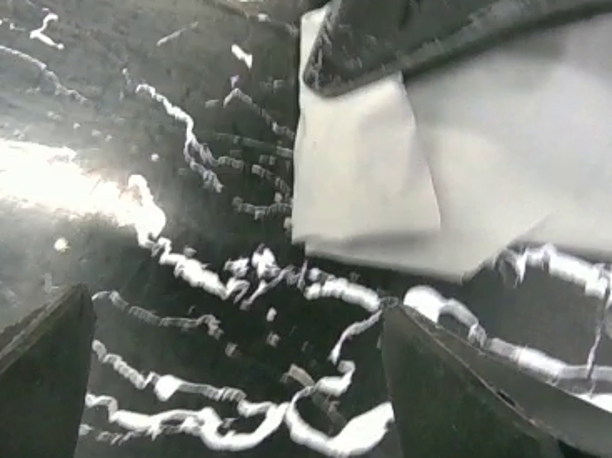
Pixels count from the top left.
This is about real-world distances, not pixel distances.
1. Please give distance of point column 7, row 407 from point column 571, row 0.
0.14 m
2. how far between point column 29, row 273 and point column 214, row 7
0.11 m
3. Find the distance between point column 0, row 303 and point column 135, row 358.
0.05 m
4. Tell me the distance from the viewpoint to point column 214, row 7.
0.21 m
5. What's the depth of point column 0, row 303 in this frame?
0.21 m
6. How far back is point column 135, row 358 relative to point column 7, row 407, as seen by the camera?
0.12 m
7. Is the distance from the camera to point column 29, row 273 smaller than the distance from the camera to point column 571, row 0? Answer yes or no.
No
